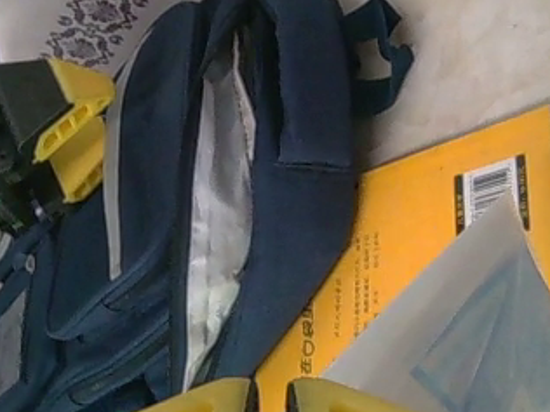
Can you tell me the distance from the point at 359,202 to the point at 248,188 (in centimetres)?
6.0

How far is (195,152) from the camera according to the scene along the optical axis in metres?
0.360

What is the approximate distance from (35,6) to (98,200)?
12.37 inches

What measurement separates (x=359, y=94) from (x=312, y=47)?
4.8cm

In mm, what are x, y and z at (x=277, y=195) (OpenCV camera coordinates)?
(1, -6, 349)

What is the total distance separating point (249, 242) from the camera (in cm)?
35.7

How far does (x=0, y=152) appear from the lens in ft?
1.206

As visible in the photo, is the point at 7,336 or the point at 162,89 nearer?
the point at 162,89

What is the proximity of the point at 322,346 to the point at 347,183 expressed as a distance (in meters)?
0.087

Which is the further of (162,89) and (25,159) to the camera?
(162,89)

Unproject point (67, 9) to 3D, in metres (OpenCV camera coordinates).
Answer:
(-0.209, -0.197, 0.671)

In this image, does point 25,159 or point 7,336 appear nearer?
point 25,159

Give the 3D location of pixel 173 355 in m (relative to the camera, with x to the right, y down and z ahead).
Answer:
(-0.055, 0.080, 0.374)

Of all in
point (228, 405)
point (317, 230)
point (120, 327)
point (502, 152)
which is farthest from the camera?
point (120, 327)

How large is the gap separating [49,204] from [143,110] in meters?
0.083

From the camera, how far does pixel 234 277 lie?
0.359 metres

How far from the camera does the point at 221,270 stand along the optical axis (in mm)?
356

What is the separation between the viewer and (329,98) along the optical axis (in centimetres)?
34.8

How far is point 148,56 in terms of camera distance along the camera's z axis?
47.2 cm

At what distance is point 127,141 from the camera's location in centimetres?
42.0

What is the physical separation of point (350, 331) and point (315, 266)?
3.7 centimetres

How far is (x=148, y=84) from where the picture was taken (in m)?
0.454

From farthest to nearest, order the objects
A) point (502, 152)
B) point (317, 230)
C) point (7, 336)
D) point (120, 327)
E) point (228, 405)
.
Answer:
point (7, 336) → point (120, 327) → point (317, 230) → point (502, 152) → point (228, 405)
